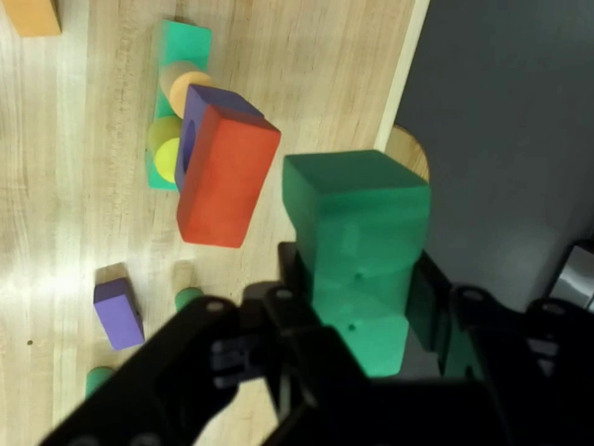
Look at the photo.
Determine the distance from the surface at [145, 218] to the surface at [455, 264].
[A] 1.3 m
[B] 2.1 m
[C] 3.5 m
B
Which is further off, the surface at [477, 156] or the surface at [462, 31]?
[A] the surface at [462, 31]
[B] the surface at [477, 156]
B
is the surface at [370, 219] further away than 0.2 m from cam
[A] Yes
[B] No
B
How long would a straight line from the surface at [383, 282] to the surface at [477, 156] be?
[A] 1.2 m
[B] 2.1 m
B
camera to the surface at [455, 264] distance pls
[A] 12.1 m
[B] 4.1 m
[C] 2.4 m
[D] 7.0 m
C
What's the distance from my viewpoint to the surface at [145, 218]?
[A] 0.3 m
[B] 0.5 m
B
